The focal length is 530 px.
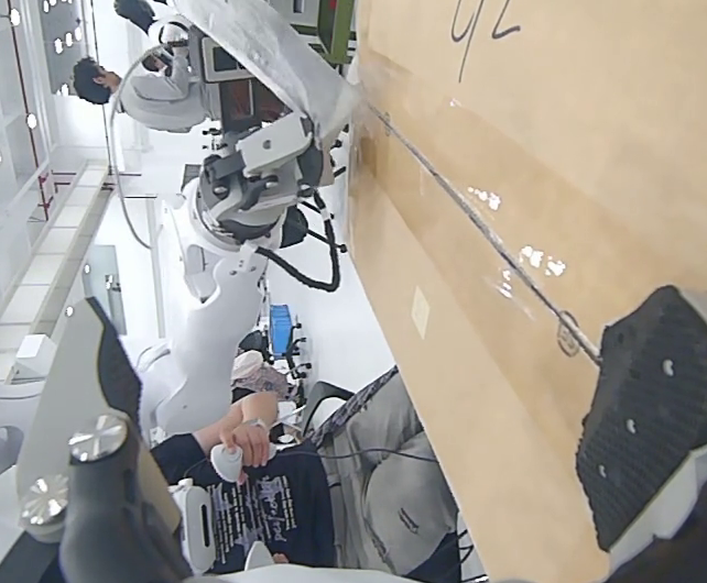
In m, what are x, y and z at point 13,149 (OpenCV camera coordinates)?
(-3.876, -1.627, 6.068)

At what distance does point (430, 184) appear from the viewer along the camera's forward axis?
0.217 meters

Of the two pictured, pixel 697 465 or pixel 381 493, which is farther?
pixel 381 493

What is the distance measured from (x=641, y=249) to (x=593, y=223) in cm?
1.7

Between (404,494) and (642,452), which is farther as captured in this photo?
(404,494)

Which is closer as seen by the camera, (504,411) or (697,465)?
(697,465)

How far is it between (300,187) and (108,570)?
310 mm

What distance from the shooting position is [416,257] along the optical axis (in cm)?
24.2

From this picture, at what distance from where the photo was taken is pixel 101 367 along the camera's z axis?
0.331 feet

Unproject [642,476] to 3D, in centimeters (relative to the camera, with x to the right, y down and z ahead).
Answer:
(4.2, 2.7, 7.4)

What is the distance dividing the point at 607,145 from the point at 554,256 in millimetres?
35

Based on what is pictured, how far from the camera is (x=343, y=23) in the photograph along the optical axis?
1700mm

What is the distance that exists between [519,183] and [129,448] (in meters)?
0.120

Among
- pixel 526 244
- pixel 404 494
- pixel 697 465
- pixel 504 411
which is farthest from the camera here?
pixel 404 494

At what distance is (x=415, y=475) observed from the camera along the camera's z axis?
3.026 ft

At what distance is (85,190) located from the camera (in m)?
6.207

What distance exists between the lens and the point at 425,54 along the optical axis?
205 mm

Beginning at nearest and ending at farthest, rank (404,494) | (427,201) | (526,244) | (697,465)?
1. (697,465)
2. (526,244)
3. (427,201)
4. (404,494)

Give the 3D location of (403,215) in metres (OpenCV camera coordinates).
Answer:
(0.024, -0.037, 0.251)

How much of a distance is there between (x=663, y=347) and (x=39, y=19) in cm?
740.4

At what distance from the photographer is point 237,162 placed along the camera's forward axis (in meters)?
0.344

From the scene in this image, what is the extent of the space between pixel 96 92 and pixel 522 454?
9.858 ft

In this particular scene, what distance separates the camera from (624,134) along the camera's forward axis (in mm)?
105
